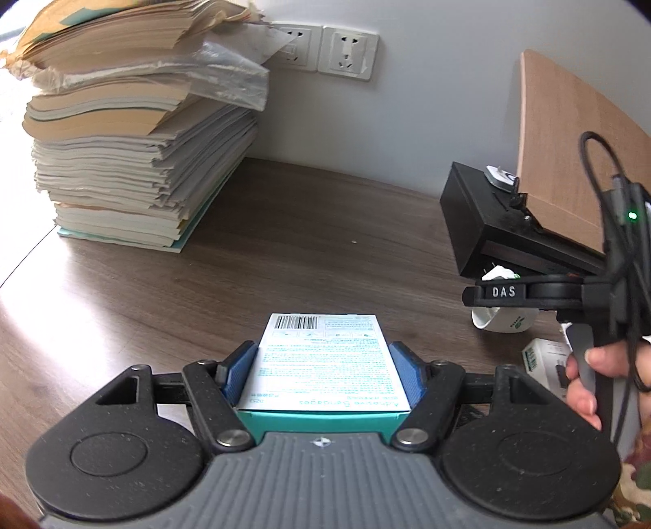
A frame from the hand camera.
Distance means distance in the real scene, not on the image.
Euclidean distance the point at (242, 409) to the point at (221, 352) = 13.5 cm
the point at (221, 352) range from camera = 22.8 cm
the point at (550, 96) distance to camera = 27.8 cm
measured distance the point at (138, 199) to the point at (479, 38) = 50.5 cm
camera range to the point at (242, 409) = 10.3 cm
d(the point at (237, 328), the point at (550, 96)) = 49.2 cm
